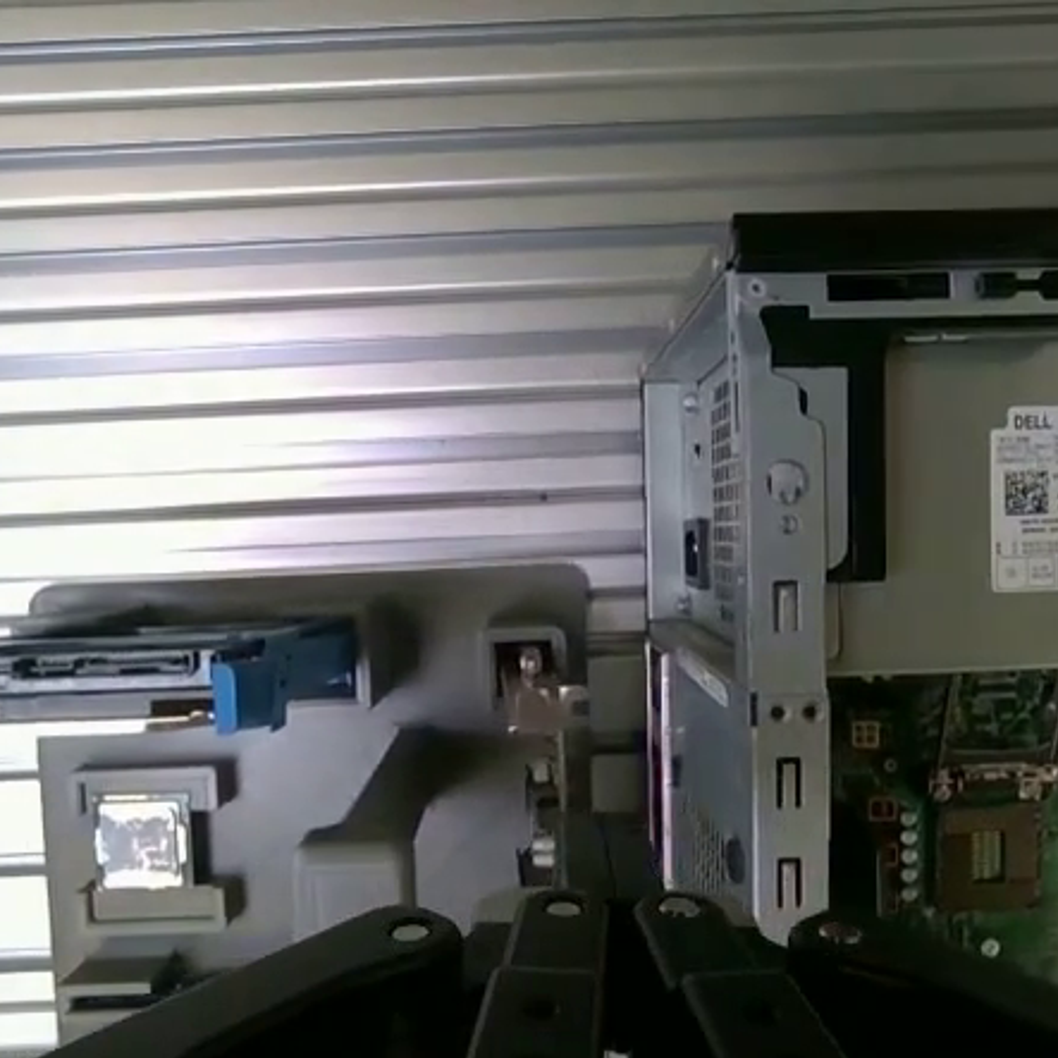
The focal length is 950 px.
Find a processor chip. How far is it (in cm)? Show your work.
Pixel: (137, 829)
Opposite edges: (140, 795), (144, 888)
Size in the image = √((144 - 140)² + (888 - 795)²) = 93 px
Real size ≈ 3.6 cm
Distance = focal length · real size / size in the image = 950 · 3.6 / 93 = 36.8 cm
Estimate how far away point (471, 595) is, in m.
0.368
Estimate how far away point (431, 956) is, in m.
0.104
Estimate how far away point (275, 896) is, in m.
0.369
